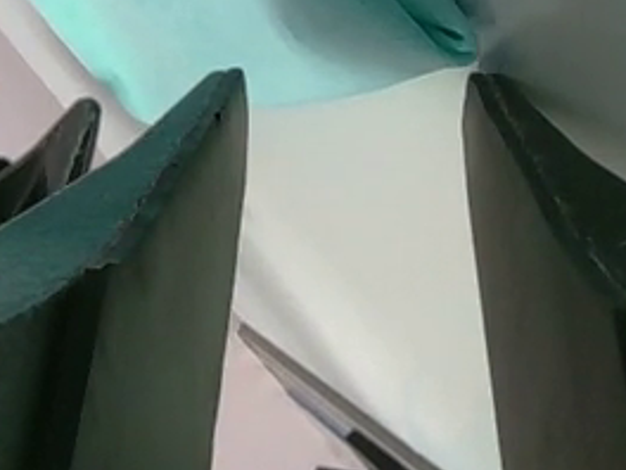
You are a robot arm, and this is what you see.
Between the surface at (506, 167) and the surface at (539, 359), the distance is 27 millimetres.
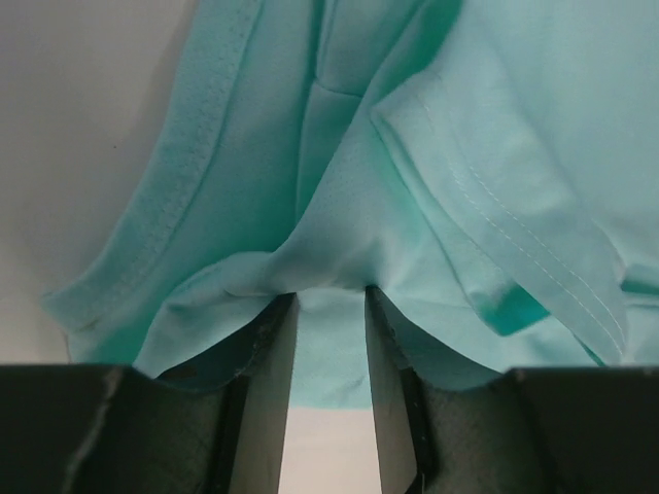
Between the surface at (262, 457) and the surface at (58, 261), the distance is 79 millimetres.
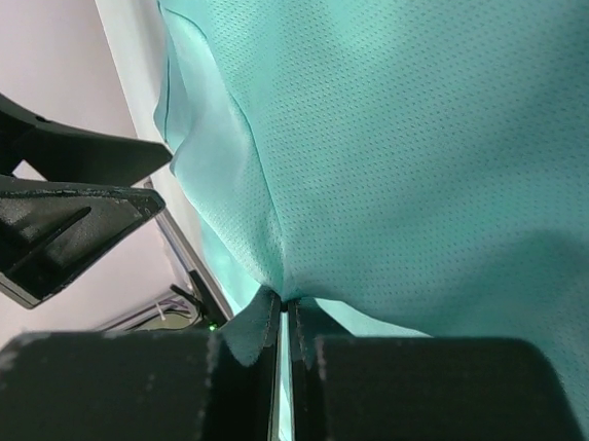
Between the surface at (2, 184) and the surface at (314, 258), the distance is 162 millimetres.
